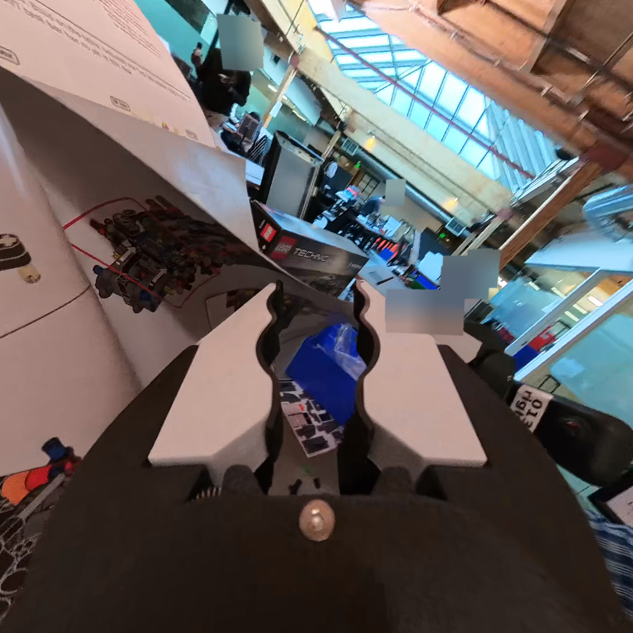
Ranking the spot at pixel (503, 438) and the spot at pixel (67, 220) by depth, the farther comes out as the spot at pixel (67, 220).
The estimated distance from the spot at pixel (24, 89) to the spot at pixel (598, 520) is 23.8 inches.
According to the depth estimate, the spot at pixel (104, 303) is 5.1 inches from the camera.
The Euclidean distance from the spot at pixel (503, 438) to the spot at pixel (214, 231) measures 5.9 inches.
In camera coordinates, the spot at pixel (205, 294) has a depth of 7.7 inches.
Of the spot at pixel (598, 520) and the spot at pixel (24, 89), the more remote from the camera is the spot at pixel (598, 520).
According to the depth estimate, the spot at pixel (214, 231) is 6.1 inches from the camera.
